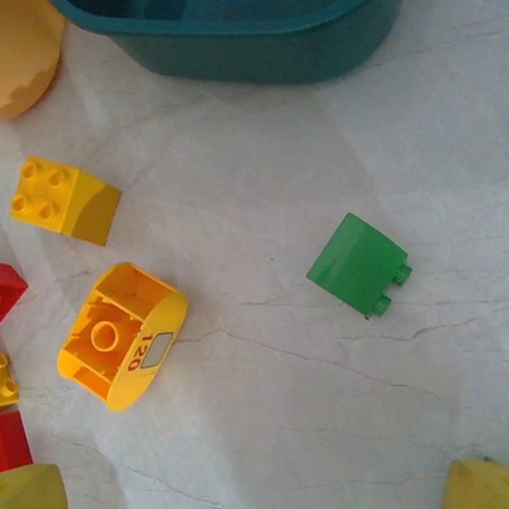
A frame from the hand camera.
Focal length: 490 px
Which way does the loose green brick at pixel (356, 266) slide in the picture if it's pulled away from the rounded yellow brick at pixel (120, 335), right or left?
right
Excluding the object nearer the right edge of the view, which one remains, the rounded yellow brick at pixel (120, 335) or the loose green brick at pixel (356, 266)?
the rounded yellow brick
